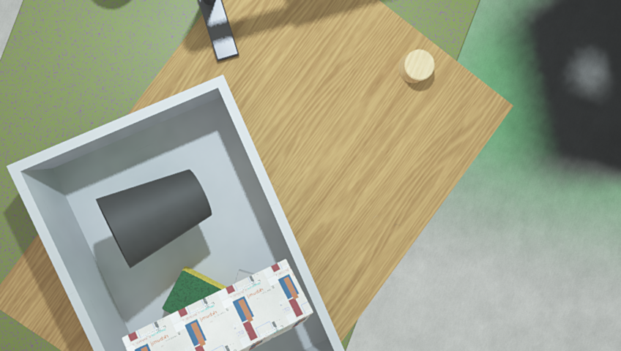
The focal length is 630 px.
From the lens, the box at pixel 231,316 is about 695 millimeters away.
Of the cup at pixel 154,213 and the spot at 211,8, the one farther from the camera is the spot at 211,8.
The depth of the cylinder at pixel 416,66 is 824 millimeters.
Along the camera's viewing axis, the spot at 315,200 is 854 millimeters out.
